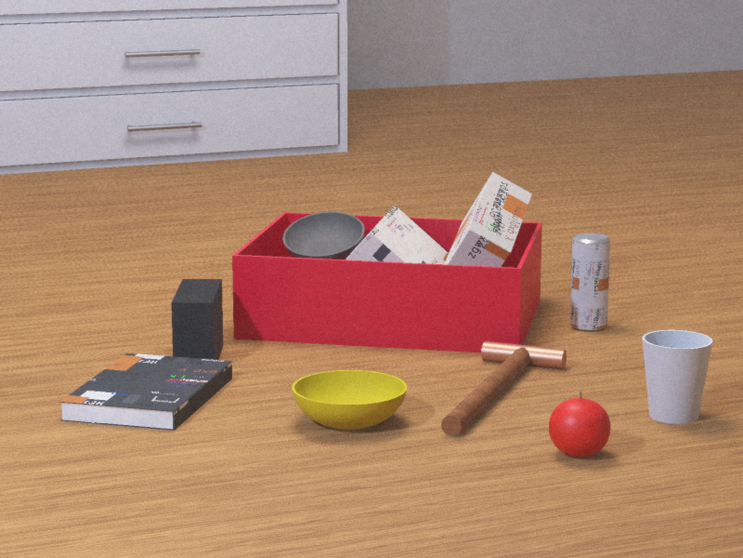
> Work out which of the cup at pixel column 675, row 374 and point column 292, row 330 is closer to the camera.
cup at pixel column 675, row 374
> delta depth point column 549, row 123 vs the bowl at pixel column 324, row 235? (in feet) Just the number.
5.7
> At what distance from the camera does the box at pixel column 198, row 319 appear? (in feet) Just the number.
7.4
